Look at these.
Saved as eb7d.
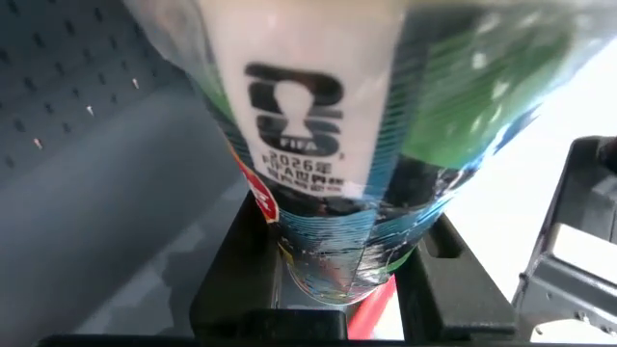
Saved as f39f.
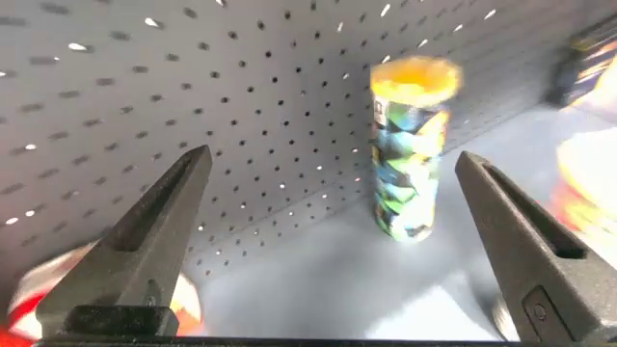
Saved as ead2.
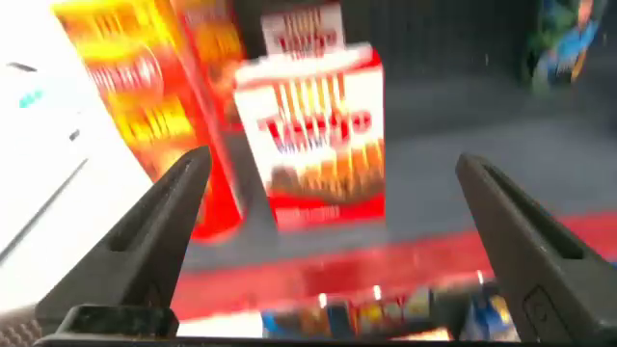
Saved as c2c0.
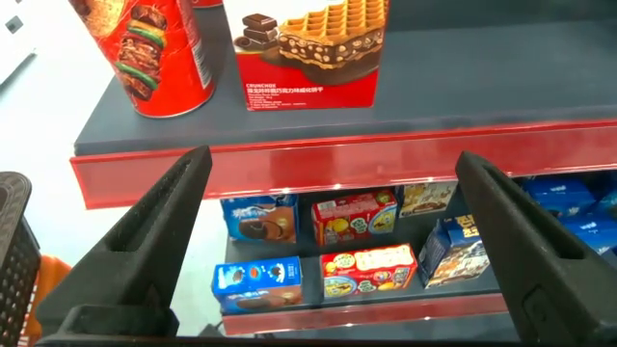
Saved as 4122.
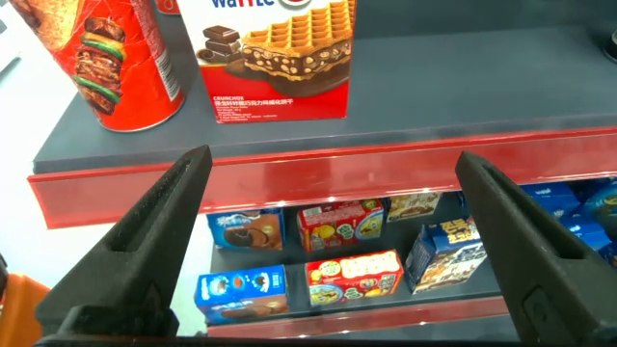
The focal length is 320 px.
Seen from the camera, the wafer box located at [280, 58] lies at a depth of 20 centimetres.
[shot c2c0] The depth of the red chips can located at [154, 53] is 21 centimetres.
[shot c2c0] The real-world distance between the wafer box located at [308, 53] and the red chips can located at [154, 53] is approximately 11 centimetres.
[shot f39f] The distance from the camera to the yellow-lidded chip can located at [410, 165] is 31 centimetres.
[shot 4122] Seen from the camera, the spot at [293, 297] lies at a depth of 55 centimetres.
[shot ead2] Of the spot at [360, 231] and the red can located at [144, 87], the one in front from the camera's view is the red can located at [144, 87].
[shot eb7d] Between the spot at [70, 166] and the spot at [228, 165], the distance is 14 centimetres.
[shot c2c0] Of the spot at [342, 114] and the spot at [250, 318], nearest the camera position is the spot at [342, 114].
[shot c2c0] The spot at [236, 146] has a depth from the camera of 23 centimetres.
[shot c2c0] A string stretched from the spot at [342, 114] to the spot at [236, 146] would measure 8 centimetres.
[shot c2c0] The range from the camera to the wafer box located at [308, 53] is 21 centimetres.
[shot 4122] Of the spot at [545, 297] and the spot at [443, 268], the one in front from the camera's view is the spot at [545, 297].
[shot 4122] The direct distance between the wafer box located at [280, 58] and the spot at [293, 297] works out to 45 centimetres.
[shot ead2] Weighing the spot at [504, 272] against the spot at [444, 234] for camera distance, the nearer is the spot at [504, 272].
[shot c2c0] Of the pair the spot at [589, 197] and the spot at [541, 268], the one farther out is the spot at [589, 197].
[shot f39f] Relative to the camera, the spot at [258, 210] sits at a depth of 37 centimetres.
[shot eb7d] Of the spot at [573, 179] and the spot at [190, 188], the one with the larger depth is the spot at [573, 179].
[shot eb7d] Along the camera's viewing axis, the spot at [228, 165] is 29 centimetres out.
